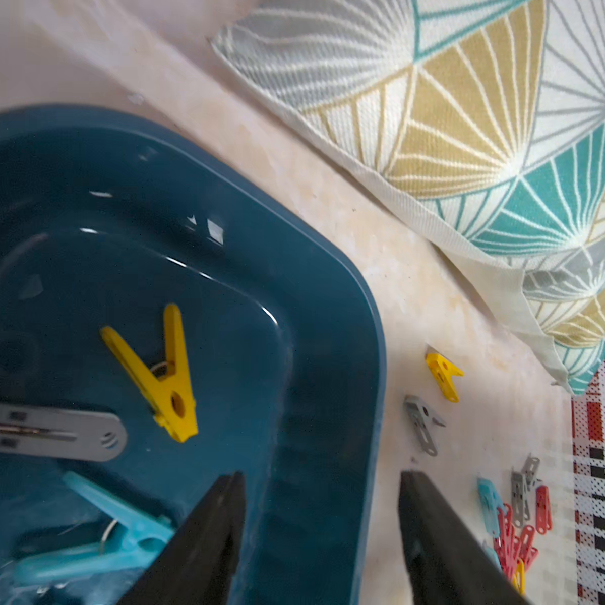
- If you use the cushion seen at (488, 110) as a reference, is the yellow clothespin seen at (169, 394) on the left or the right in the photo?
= left
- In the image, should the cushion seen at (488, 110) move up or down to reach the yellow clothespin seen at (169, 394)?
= down
